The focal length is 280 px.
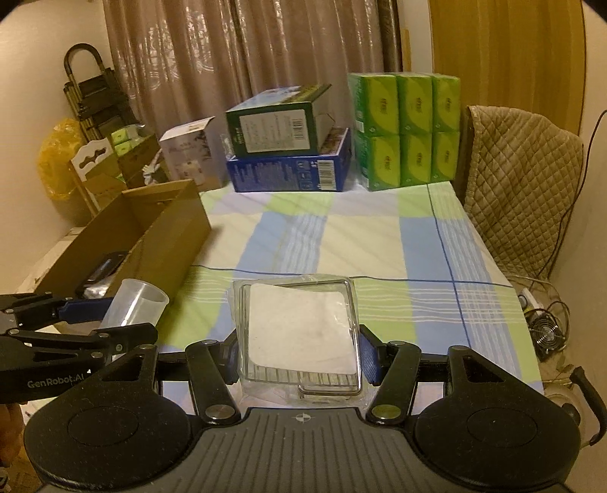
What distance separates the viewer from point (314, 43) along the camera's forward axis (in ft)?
3.903

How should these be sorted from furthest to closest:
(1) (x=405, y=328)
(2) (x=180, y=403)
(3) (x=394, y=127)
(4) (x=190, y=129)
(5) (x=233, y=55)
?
(5) (x=233, y=55) > (4) (x=190, y=129) > (3) (x=394, y=127) > (1) (x=405, y=328) > (2) (x=180, y=403)

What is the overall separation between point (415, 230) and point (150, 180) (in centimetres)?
122.6

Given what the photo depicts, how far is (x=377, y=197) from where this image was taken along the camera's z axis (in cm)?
60.5

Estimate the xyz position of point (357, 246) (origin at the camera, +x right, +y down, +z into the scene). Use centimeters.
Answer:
(9.5, -2.7, 49.1)

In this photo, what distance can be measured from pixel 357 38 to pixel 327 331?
1.551 meters

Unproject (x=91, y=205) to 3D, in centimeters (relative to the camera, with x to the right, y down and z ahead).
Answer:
(-120.3, -32.1, 125.6)

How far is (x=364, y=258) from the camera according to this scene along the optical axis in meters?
0.468

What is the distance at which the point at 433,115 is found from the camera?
1.685 feet

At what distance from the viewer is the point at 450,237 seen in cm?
47.3

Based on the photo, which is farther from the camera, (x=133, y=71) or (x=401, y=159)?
(x=133, y=71)

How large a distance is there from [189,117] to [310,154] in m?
1.448

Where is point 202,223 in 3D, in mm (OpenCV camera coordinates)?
(-207, -79, 554)

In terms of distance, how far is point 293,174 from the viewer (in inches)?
25.03

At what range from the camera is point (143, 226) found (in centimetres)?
60.8

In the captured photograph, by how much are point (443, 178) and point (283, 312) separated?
2.120ft

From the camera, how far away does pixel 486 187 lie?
2.062 feet

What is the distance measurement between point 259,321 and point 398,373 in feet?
0.234

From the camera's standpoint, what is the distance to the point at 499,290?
0.373 metres

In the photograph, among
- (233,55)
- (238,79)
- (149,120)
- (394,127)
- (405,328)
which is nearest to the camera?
(405,328)

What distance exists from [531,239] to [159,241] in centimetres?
98.0

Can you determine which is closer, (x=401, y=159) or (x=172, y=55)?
(x=401, y=159)
